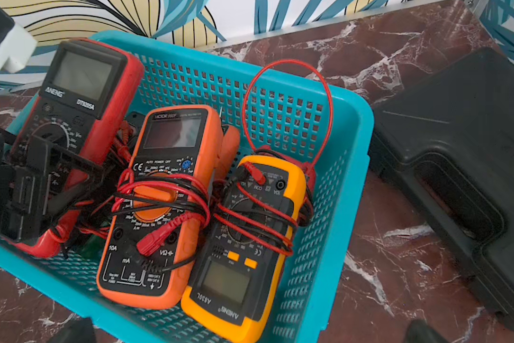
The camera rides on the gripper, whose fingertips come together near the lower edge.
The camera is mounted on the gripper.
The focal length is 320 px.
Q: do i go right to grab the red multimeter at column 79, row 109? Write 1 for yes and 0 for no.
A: 0
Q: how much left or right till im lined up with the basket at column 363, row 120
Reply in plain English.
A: The lateral offset of the basket at column 363, row 120 from the gripper fingertips is 11.0 centimetres right.
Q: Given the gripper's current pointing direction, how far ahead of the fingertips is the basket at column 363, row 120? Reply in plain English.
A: Depth-wise, along the approach, the basket at column 363, row 120 lies in front of the fingers by 22.0 centimetres.
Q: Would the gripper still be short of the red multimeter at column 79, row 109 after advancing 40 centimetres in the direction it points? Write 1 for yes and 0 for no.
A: 0
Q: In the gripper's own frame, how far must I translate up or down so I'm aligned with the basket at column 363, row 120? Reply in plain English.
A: The up/down move of the end effector in its own frame that lines it up with the basket at column 363, row 120 is 2.0 centimetres down.
